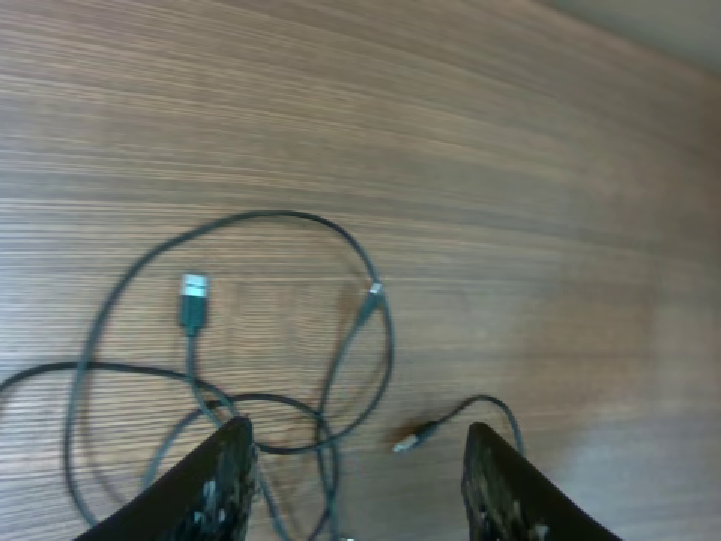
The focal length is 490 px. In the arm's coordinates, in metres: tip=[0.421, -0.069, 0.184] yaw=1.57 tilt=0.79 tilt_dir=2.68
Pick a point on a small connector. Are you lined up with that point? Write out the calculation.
Small connector: pixel (193, 313)
Where the gripper would land if lowered straight down: (216, 406)
Gap right in the image: about -0.017 m
Gap up in the image: about 0.050 m
Image right, in the arm's axes = (cos(yaw), sin(yaw)) = (cos(1.57), sin(1.57)) = (0.001, 1.000)
Image up, in the arm's axes = (-sin(yaw), cos(yaw)) = (-1.000, 0.001)
Move = gap right * image right + gap up * image up = -0.017 * (0.001, 1.000) + 0.050 * (-1.000, 0.001) = (-0.050, -0.017) m
Goal = tip + move = (0.421, -0.069) + (-0.050, -0.017) = (0.371, -0.086) m
Length of the move = sqrt((-0.050)^2 + (-0.017)^2) = 0.053 m
Lined up (within 0.02 m)? 0.053 >= 0.02, so no
